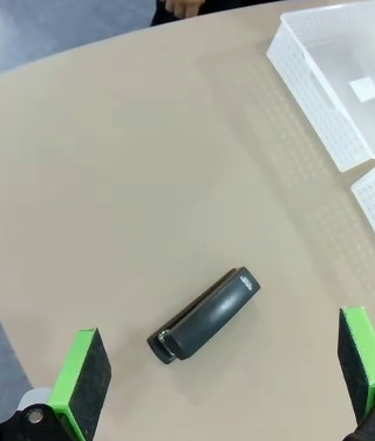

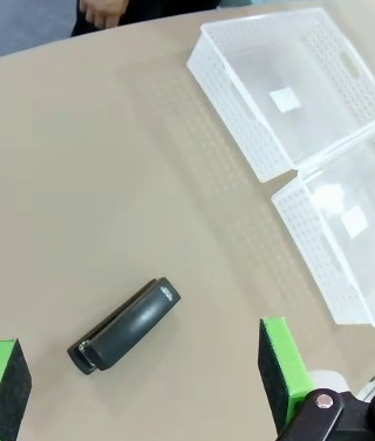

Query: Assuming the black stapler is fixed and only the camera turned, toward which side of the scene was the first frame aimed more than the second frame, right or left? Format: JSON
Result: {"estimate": "left"}
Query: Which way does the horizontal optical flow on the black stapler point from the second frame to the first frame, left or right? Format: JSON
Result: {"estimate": "right"}
